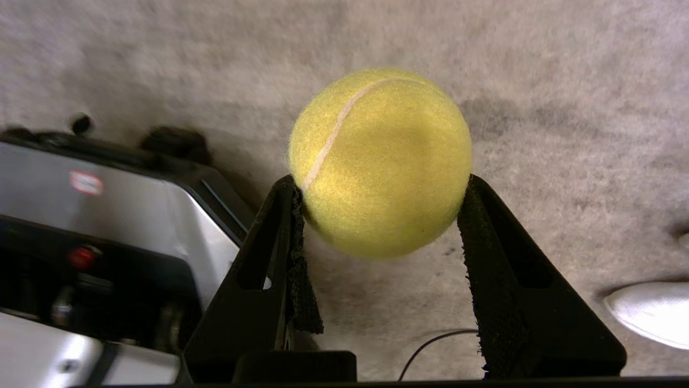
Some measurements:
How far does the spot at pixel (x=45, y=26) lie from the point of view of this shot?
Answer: 56.8 cm.
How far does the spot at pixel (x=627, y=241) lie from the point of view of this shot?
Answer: 60.6 cm.
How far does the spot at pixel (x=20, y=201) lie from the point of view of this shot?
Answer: 39.7 cm.
